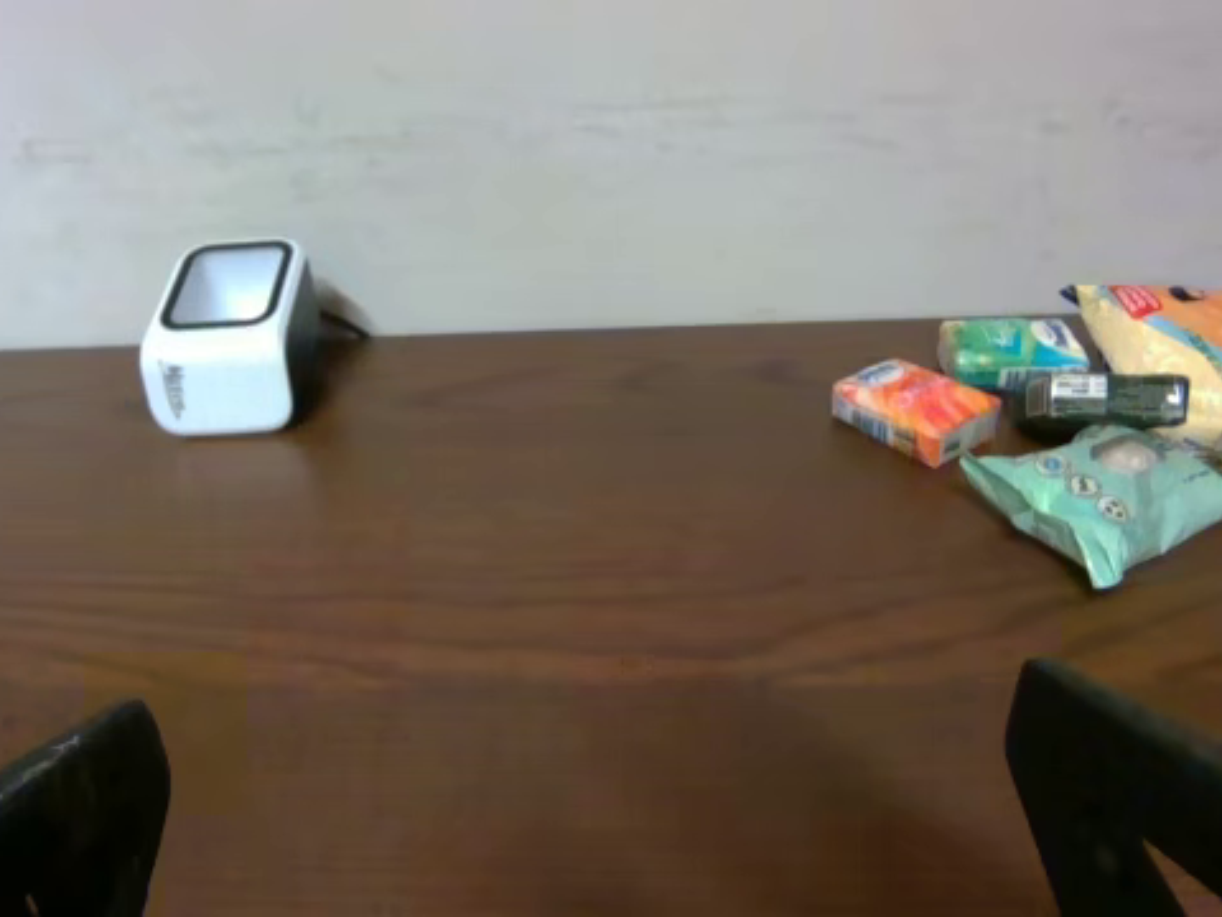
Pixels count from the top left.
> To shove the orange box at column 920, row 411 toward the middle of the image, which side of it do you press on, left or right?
right
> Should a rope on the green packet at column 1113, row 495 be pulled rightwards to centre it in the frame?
no
